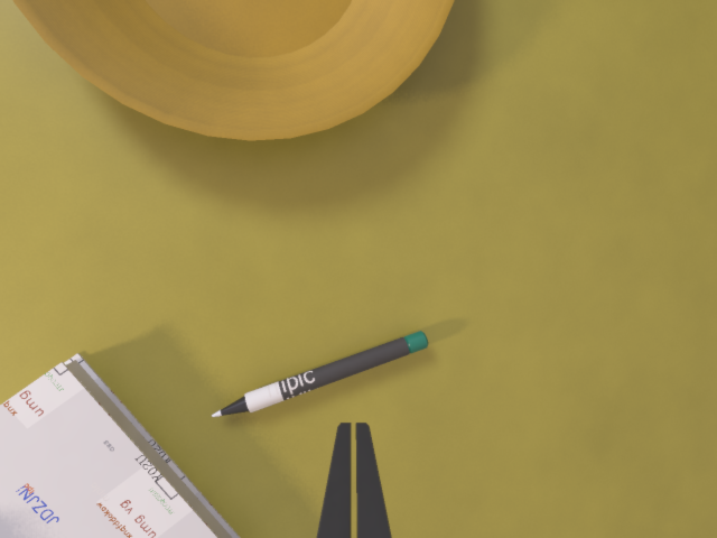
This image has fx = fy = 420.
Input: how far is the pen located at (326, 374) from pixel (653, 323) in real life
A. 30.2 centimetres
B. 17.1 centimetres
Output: B. 17.1 centimetres
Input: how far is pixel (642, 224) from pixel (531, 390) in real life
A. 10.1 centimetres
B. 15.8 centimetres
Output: A. 10.1 centimetres
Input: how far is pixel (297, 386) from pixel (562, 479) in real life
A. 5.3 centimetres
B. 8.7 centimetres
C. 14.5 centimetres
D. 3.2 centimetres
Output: C. 14.5 centimetres
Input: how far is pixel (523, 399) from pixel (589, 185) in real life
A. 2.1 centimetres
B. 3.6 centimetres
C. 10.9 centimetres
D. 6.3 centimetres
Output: C. 10.9 centimetres
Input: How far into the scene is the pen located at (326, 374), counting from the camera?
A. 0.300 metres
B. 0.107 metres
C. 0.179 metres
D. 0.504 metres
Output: C. 0.179 metres
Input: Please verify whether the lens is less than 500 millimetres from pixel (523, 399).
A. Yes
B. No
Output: A. Yes
